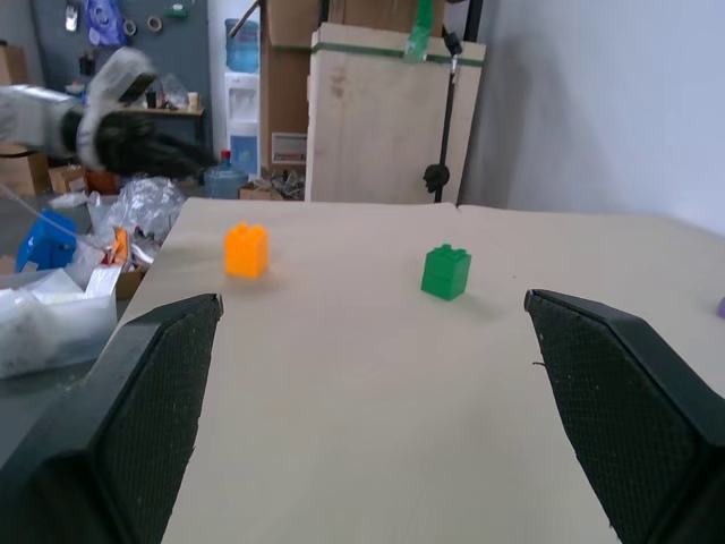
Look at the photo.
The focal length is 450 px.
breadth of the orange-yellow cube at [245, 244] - 38 mm
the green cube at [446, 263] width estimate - 38 mm
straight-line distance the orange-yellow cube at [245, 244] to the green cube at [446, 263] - 181 mm
